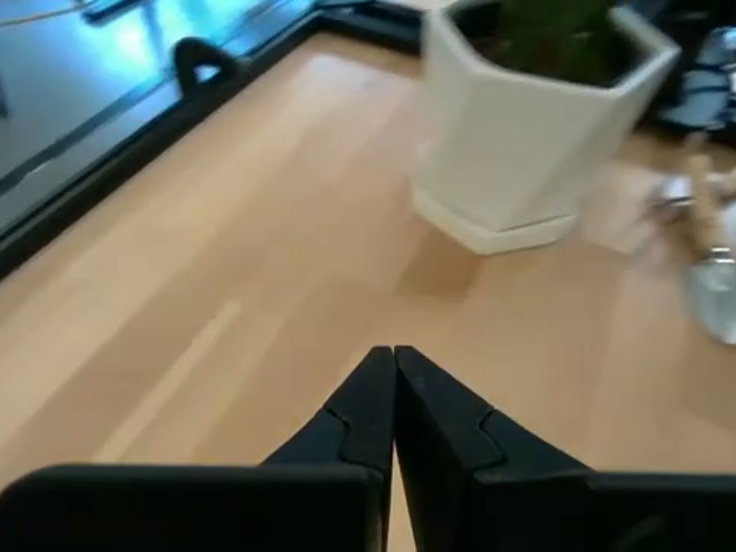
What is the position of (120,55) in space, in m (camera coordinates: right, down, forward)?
(-1.123, -0.998, 2.190)

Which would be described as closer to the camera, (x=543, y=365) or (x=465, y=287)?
(x=543, y=365)

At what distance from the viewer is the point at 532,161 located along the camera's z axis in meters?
0.30

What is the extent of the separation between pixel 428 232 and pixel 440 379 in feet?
1.00

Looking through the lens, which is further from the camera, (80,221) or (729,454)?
(80,221)

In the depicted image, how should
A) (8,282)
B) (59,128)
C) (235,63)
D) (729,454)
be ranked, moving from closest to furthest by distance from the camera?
(729,454) → (8,282) → (235,63) → (59,128)

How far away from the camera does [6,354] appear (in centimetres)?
29.5

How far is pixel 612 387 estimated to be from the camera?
1.016 feet

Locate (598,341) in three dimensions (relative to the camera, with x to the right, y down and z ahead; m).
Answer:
(0.151, 0.043, 0.331)

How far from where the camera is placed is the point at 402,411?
86mm

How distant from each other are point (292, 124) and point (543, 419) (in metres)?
0.33

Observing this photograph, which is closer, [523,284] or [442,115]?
[442,115]

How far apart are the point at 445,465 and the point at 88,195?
0.39m

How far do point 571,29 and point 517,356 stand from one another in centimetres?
19.2

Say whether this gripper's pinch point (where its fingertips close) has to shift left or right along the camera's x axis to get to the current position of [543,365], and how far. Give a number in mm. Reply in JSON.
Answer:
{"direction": "right", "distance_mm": 105}

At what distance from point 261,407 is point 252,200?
0.18 m

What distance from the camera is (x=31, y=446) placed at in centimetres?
26.1

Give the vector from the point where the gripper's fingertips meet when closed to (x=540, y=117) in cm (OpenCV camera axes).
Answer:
(9.0, -10.8, 16.9)

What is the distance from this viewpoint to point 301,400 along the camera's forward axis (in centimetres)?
29.0

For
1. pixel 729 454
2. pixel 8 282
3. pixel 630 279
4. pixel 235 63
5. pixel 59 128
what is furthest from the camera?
pixel 59 128

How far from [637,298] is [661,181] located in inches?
5.63

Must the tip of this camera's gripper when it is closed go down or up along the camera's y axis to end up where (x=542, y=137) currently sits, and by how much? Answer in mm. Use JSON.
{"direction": "up", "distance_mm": 99}

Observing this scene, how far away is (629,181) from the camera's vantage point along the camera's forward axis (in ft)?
1.43

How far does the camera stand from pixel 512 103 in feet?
0.91

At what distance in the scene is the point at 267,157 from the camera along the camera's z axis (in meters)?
0.43

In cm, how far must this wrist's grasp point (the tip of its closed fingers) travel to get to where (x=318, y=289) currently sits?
23.7

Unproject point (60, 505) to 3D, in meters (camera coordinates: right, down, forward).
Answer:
(-0.022, 0.017, 0.034)
